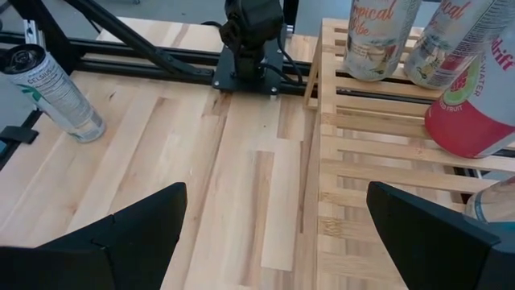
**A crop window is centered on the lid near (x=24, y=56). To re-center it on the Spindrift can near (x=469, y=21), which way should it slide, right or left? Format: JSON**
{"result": "right"}

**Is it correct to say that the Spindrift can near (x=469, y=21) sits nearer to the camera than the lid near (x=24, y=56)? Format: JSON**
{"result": "yes"}

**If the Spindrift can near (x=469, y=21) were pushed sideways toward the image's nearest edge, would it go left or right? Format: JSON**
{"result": "right"}

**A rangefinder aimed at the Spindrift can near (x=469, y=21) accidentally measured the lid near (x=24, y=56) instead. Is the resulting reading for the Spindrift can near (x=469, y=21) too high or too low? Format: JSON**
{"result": "too high"}

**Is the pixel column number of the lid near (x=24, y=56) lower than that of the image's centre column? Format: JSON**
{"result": "yes"}

